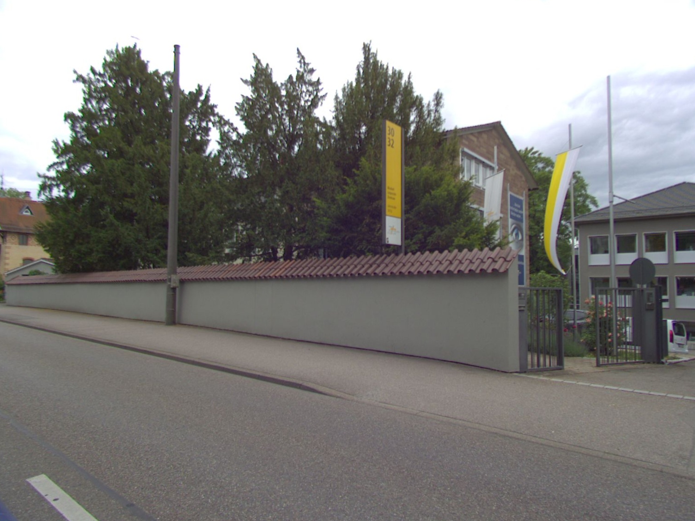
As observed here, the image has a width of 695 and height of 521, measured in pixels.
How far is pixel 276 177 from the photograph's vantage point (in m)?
16.3

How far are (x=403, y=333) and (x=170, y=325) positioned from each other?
900 centimetres

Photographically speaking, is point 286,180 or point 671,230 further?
point 671,230

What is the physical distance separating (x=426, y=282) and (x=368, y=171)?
5.73 m

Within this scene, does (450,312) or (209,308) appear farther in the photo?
(209,308)

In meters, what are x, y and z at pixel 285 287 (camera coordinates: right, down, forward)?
(-1.58, 0.68, 11.75)

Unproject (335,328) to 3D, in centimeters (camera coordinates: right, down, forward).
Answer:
(-27, 152, 1053)

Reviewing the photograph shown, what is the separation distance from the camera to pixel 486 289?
817cm

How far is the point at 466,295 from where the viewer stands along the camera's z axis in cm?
841

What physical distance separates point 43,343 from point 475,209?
11283mm

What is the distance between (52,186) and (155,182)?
22.6 feet

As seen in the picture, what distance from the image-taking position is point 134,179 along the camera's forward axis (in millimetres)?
23314

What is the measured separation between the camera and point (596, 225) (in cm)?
4065

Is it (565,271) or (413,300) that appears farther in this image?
(565,271)

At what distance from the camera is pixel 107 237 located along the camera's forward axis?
21678 mm

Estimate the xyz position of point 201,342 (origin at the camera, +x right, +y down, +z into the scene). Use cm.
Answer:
(-365, 198, 1149)

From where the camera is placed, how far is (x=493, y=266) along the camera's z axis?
797cm

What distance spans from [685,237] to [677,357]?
3557cm

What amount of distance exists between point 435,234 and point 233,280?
615 cm

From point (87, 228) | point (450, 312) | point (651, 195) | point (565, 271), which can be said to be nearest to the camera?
point (450, 312)

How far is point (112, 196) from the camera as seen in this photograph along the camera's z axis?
21509mm

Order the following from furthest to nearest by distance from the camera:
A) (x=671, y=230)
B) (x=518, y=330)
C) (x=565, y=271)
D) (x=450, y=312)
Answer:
(x=671, y=230)
(x=565, y=271)
(x=450, y=312)
(x=518, y=330)

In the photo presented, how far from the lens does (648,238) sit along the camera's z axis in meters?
41.6
